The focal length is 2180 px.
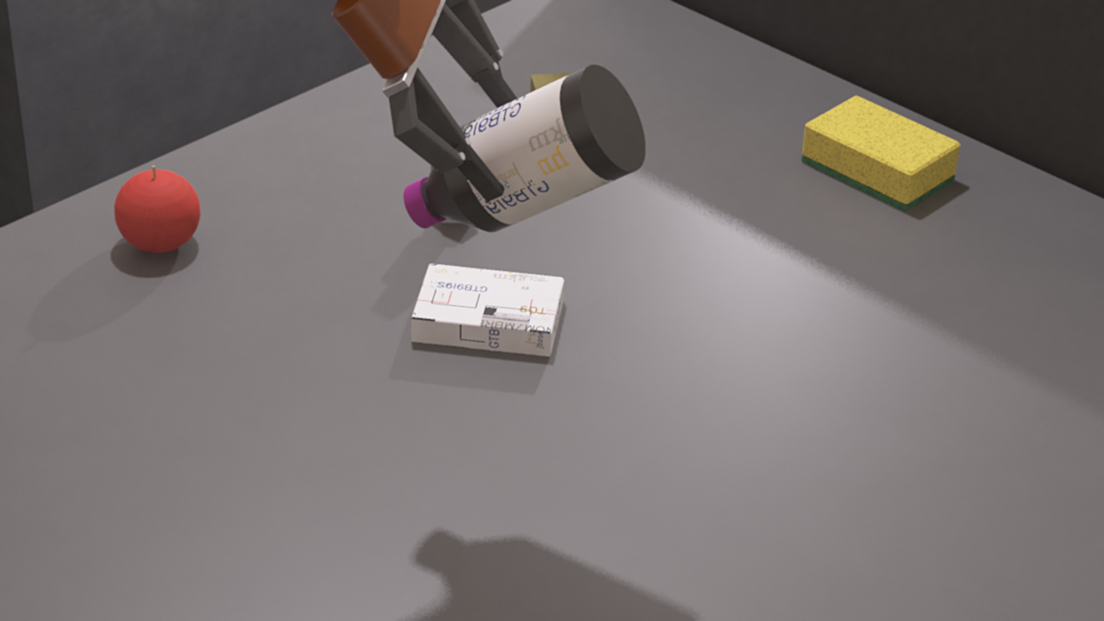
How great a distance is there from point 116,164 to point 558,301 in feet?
4.92

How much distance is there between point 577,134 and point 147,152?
1802 millimetres

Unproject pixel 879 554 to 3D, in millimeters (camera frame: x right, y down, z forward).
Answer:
(211, 157, 1408)

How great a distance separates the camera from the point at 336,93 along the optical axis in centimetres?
186.9

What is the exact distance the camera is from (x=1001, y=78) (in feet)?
5.95

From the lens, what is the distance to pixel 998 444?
1.50 meters

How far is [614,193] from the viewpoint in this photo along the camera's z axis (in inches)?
69.00

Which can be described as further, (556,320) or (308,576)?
(556,320)

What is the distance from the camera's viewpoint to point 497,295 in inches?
62.74

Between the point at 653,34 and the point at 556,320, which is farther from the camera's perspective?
the point at 653,34

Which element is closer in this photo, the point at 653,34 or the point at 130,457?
the point at 130,457

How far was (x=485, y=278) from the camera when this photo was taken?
1611 mm

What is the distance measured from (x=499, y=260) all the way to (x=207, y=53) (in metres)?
1.42

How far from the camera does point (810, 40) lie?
1947mm

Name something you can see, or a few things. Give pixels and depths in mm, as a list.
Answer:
- box [488, 310]: 1578 mm
- sponge [881, 153]: 1746 mm

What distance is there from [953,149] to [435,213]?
56.3 cm

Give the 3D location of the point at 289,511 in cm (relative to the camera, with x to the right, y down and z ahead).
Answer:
(-17.2, 13.2, 142.4)

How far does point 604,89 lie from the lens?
1.31 m
